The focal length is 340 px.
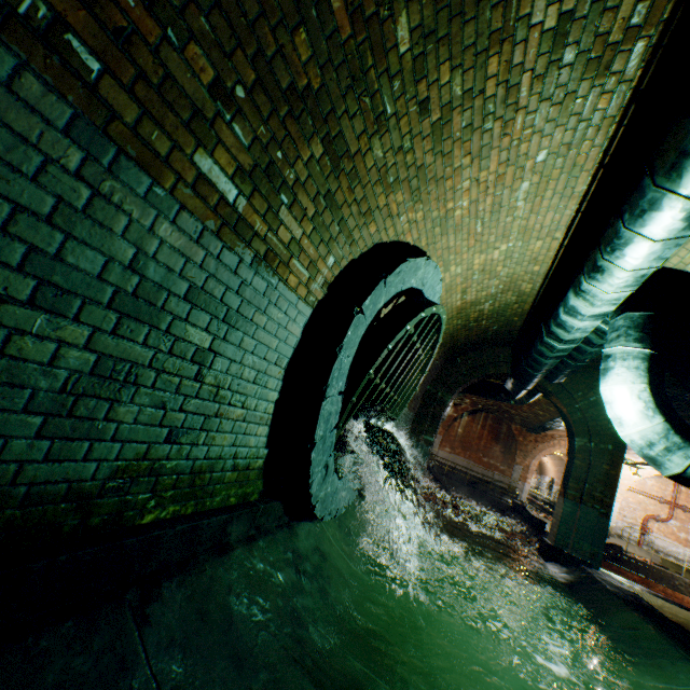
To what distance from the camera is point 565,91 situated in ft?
9.17

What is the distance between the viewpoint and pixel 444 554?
6.08 m

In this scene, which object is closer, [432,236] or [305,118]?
[305,118]

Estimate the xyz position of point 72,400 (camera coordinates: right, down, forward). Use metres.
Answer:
(-1.10, 0.22, 1.40)

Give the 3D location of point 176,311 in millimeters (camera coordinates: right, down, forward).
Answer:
(-836, -168, 1710)

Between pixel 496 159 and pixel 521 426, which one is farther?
pixel 521 426

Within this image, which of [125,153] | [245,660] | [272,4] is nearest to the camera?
[125,153]

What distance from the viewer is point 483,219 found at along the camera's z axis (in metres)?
4.18

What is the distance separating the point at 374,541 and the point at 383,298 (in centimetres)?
337

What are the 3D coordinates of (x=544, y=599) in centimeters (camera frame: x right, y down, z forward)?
(308, 392, 531)

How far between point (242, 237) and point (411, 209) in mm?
2082

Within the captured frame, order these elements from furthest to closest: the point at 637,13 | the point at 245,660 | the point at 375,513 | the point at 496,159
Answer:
1. the point at 375,513
2. the point at 496,159
3. the point at 637,13
4. the point at 245,660

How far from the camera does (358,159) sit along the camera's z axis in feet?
8.34

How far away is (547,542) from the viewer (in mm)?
7980

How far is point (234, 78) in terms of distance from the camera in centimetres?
157

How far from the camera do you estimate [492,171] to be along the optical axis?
138 inches

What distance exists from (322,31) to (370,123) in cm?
68

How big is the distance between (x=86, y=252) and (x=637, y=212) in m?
3.65

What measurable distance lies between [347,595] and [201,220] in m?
3.27

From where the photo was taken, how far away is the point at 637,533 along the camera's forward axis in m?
18.9

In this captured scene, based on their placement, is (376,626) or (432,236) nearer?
(376,626)

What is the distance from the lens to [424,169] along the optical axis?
10.2 ft

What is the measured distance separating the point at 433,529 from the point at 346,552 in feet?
12.8
